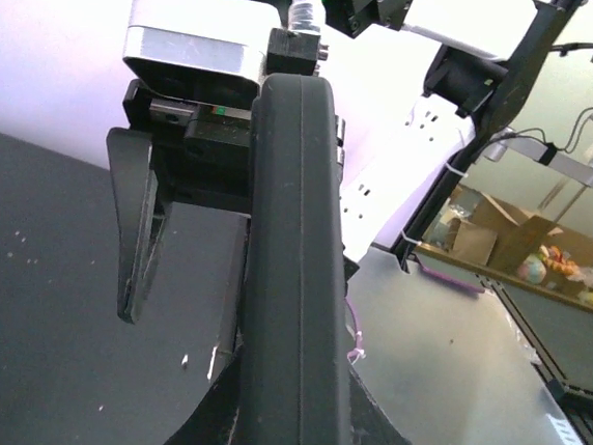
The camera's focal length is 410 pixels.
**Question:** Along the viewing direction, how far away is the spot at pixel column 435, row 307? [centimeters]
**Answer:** approx. 74.0 cm

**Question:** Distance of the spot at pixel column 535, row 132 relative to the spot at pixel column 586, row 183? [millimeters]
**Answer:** approx. 130 mm

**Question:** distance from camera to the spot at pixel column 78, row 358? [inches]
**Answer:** approx. 15.1 in

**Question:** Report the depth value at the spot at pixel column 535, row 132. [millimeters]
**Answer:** approx. 725 mm

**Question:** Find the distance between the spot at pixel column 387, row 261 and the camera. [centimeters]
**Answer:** approx. 80.8 cm

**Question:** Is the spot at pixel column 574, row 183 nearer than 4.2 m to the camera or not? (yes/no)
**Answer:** yes

